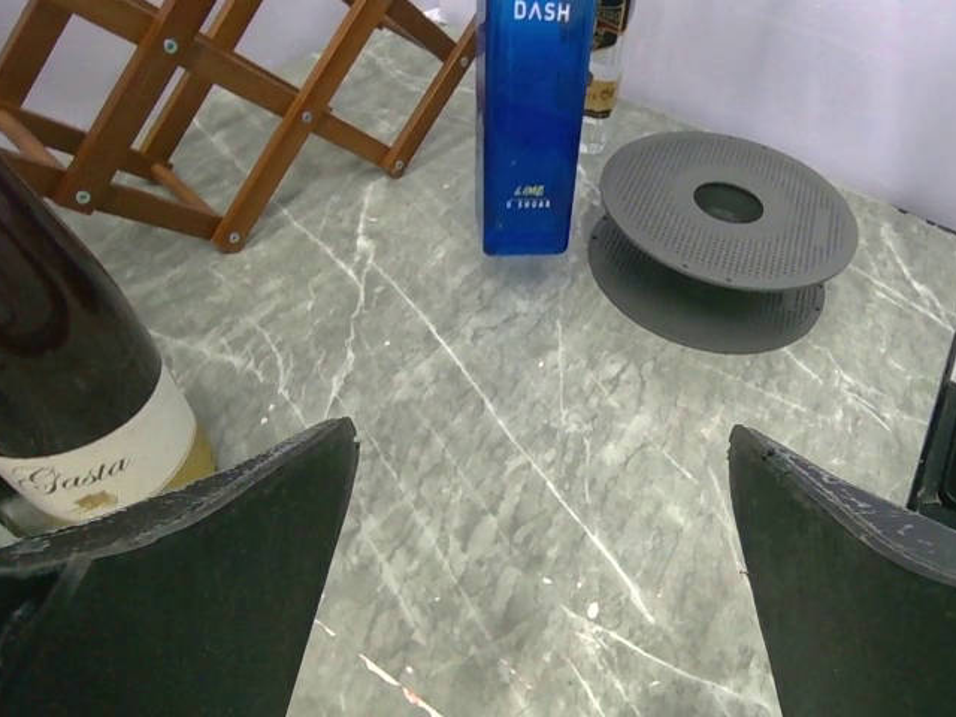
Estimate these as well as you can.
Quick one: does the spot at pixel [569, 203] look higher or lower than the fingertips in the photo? higher
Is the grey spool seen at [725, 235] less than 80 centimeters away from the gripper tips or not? yes
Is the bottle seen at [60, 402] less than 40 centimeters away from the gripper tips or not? yes
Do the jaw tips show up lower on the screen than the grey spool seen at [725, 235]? yes
